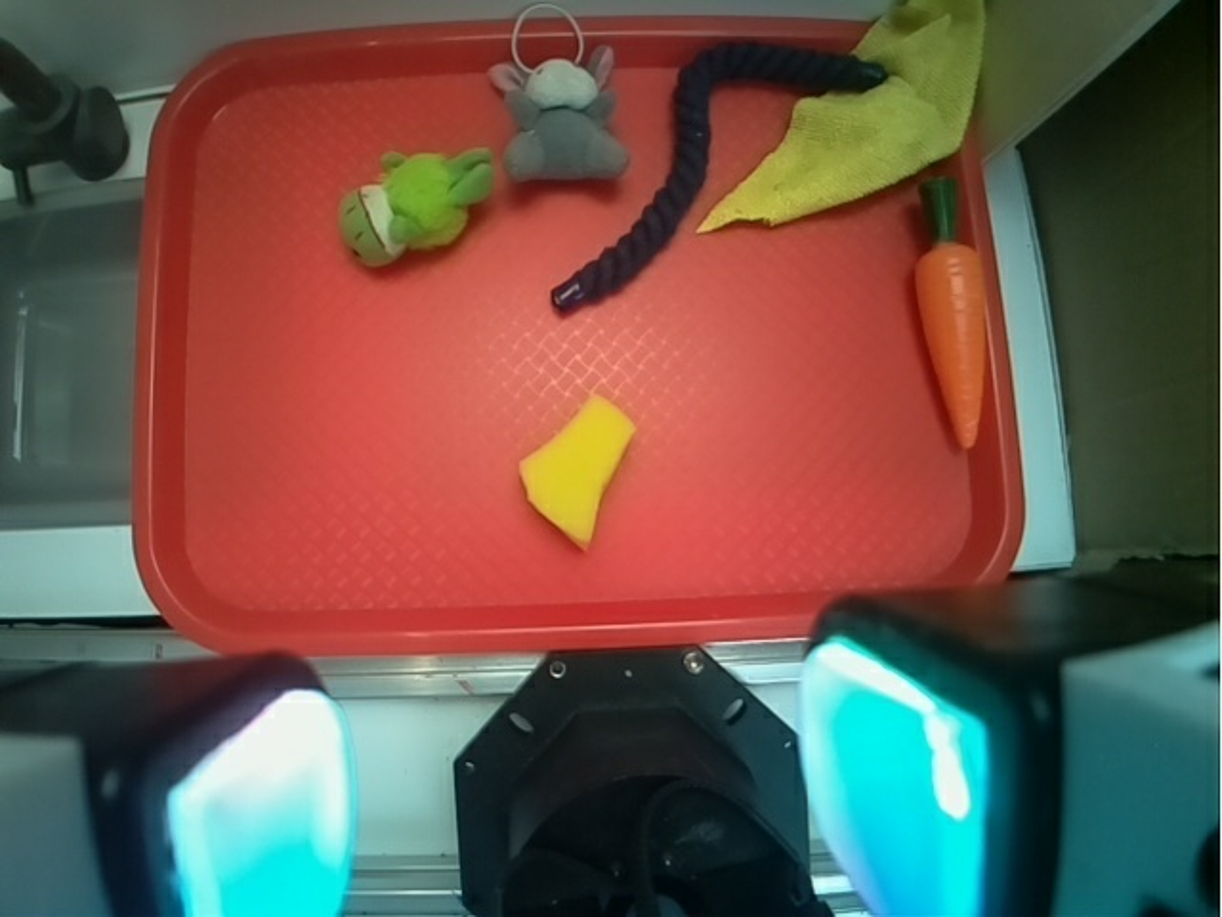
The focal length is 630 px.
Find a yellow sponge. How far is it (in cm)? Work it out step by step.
Position in the image: (575, 470)
Endpoints: (542, 516), (634, 424)
Span in the image = sqrt((634 - 542)^2 + (516 - 424)^2) = 130 px
True span ≈ 5.4 cm
Distance from the camera = focal length * true span / span in the image = 630 * 5.4 / 130 = 26.2 cm
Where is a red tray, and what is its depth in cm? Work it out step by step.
Position in the image: (193, 556)
Endpoints: (139, 349), (1001, 318)
Span in the image = sqrt((1001 - 139)^2 + (349 - 318)^2) = 863 px
True span ≈ 40.5 cm
Distance from the camera = focal length * true span / span in the image = 630 * 40.5 / 863 = 29.6 cm
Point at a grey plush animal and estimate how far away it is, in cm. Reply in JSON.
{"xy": [564, 119], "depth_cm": 27.5}
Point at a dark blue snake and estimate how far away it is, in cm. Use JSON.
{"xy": [690, 157], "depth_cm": 29.3}
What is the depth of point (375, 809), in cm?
28.0
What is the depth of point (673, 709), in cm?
25.8
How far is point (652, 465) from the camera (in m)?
0.292
